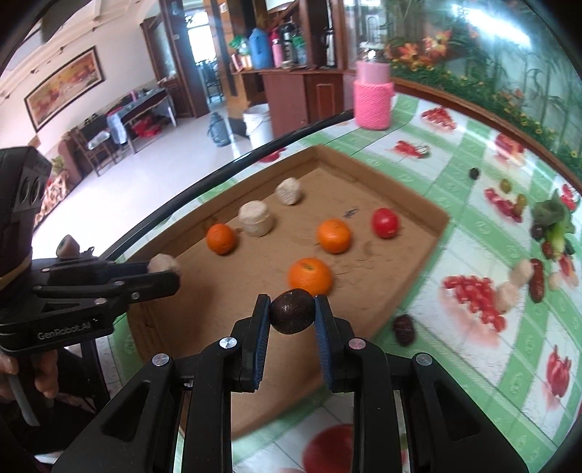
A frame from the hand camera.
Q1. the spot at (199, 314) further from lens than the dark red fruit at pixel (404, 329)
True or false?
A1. true

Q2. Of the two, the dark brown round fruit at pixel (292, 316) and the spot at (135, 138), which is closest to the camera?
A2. The dark brown round fruit at pixel (292, 316), it seems.

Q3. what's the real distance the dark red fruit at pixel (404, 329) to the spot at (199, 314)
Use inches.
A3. That's roughly 7.0 in.

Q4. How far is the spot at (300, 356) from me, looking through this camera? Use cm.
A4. Roughly 15.7 cm from the viewpoint.

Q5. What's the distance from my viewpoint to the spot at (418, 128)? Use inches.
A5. It's 15.4 in away.

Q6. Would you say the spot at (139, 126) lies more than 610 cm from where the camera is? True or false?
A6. false

